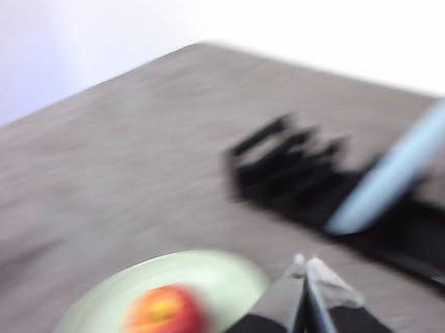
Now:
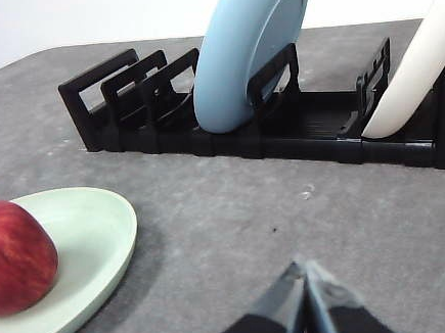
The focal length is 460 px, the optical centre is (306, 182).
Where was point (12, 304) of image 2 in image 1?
out of view
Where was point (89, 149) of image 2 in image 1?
[235, 195]
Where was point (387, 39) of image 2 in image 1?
out of view
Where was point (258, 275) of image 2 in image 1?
out of view
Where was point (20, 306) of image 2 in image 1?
out of view
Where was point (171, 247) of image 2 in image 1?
out of view
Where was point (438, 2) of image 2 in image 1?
out of view
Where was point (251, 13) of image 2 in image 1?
[403, 178]
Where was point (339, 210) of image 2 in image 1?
out of view
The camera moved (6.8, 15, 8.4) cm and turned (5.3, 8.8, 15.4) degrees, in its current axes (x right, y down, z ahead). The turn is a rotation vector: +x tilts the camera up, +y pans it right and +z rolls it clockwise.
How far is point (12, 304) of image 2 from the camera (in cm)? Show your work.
In image 1: out of view, so can't triangulate
Depth ~ 29.9 cm
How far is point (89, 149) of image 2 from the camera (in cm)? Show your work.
In image 1: (235, 195)
Lens distortion: small
With the camera's turn undone = (235, 195) rotated by (-5.3, -8.8, -15.4) degrees = (172, 268)
Disparity in y = 268 - 149 = 119 px
Pixels from centre = 268 - 182 = 86 px
Depth = (focal length * move down - pixels from centre * move ahead) / disparity = (460 * 15 - 86 * 8.4) / 119 = (6900 - 722.4) / 119 = 6177.6 / 119 = 51.9 cm
